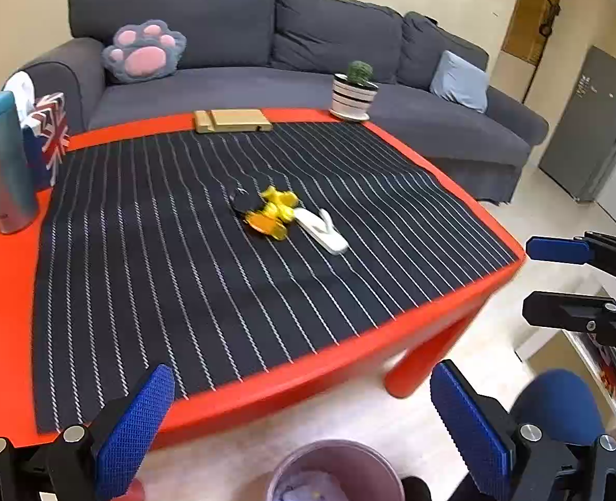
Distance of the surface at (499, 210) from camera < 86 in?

Yes

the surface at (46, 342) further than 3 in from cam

Yes

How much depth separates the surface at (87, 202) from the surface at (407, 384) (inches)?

Around 14.0 in

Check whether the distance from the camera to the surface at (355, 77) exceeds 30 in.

No

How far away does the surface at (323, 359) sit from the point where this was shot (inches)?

Around 9.0 in

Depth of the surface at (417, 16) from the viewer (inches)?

Around 48.5 in

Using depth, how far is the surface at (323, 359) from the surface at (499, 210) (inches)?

Around 70.5 in

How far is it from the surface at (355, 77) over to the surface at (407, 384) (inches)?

Around 26.9 in

